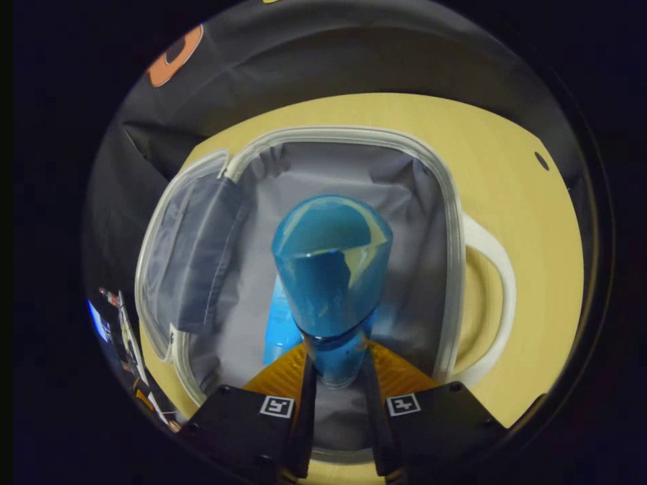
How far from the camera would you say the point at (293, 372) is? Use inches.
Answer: roughly 3.7 in
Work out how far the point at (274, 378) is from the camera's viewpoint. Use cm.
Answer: roughly 8.8 cm
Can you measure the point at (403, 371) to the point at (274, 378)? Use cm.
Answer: roughly 6.6 cm
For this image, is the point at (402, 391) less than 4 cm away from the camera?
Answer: no
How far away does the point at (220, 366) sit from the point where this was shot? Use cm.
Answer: roughly 18.7 cm
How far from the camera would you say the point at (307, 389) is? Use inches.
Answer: roughly 3.1 in
